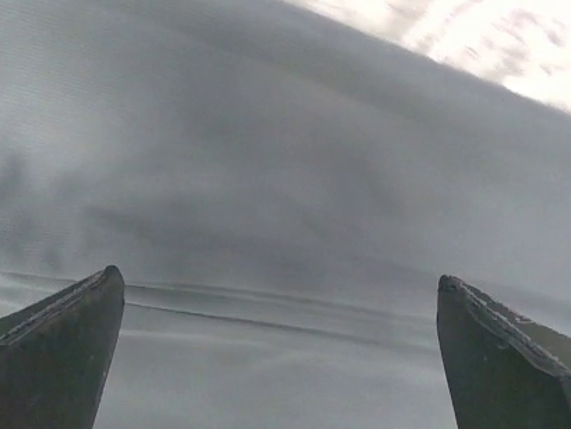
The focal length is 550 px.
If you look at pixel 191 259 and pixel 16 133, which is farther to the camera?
pixel 191 259

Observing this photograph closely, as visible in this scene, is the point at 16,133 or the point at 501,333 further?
the point at 16,133

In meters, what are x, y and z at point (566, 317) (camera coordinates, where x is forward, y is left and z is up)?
(0.266, -0.140, -0.051)

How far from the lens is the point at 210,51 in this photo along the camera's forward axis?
0.602 feet

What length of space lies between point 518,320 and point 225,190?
12.4 centimetres

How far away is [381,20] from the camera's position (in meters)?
0.190

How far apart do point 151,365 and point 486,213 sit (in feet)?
0.512

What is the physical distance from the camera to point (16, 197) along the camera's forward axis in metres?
0.191

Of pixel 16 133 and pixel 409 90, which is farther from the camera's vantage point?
pixel 409 90

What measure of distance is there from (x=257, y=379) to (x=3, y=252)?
11.7 centimetres

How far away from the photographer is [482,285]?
24.8 cm

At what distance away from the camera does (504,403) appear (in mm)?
97

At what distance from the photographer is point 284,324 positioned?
0.769ft

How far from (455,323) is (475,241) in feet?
0.383

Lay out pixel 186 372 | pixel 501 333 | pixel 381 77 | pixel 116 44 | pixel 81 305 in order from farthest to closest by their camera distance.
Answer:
pixel 186 372 → pixel 381 77 → pixel 116 44 → pixel 81 305 → pixel 501 333

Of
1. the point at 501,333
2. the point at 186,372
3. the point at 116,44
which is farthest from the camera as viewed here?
the point at 186,372

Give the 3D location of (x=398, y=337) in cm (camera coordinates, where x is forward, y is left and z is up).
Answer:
(25.0, -5.2, -5.7)

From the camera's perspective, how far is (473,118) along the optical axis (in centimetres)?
21.2

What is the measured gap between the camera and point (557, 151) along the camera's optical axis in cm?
22.6

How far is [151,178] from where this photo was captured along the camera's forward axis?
19.7 centimetres

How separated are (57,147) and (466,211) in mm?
161

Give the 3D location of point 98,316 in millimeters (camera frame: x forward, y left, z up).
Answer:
(133, 45, -25)

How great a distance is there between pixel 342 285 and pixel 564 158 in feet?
0.357
